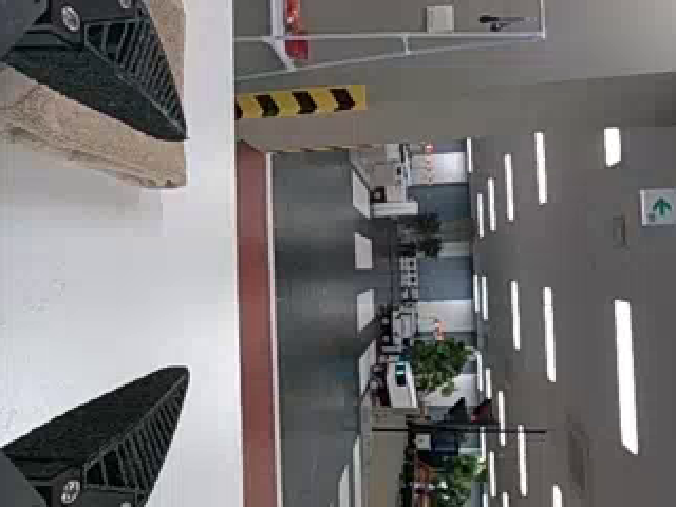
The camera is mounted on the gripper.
Prompt: Range to the point at column 91, row 153? (Unit: centimetres)
Response: roughly 32 cm

Prompt: Which of the two, the point at column 330, row 51 or the point at column 377, row 322, is further from the camera?
Response: the point at column 377, row 322

Prompt: From where this photo was taken, how far away is the point at column 472, row 98? (Unit: centimetres)
Response: roughly 215 cm

Prompt: What is the distance between the point at column 91, row 153 and the point at column 288, row 387, measured point to point? (Unit: centimetres)
Response: roughly 333 cm

Prompt: Which one's nearer, the point at column 288, row 387 or the point at column 550, row 387?
Response: the point at column 288, row 387

